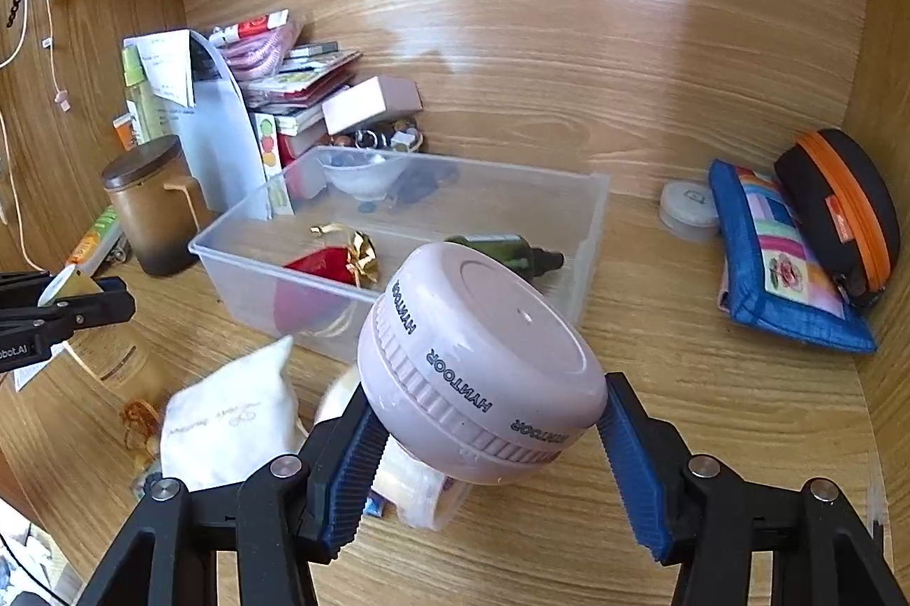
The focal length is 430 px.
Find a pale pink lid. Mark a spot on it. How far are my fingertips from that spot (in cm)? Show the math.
Where the fingertips would meet: pixel (494, 395), depth ≈ 12.9 cm
Pale pink lid: pixel (476, 374), depth ≈ 7.8 cm
Ahead = object depth - fingertip depth = 7.8 - 12.9 = -5.1 cm
Right of the fingertips ≈ -0.4 cm
Down from the fingertips ≈ -1.8 cm
Total distance = sqrt(ahead^2 + right^2 + down^2) = sqrt((-5.1)^2 + (-0.4)^2 + (-1.8)^2) = 5.4 cm
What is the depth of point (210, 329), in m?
0.284
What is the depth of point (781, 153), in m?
0.339
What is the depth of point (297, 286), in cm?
21.8
